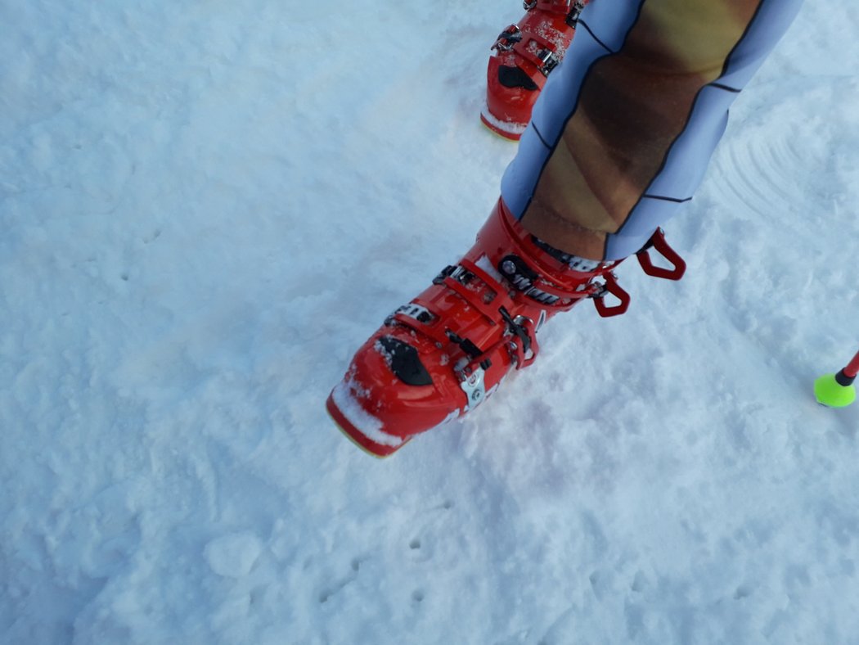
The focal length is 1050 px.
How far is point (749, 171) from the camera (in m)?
1.224
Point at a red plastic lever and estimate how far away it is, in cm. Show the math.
Location: (665, 254)
Edges: (648, 242), (679, 278)
Size in the image = √((679 − 648)² + (278 − 242)²) = 48 px
Real size ≈ 4.4 cm
Depth = focal length × real size ÷ size in the image = 1050 × 4.4 ÷ 48 = 96.2 cm
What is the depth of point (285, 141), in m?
1.196
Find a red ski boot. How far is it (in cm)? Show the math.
Location: (468, 332)
Edges: (337, 422), (658, 232)
Size in the image = √((658 − 337)² + (422 − 232)²) = 373 px
Real size ≈ 33.8 cm
Depth = focal length × real size ÷ size in the image = 1050 × 33.8 ÷ 373 = 95.1 cm
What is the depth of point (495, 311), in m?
0.965
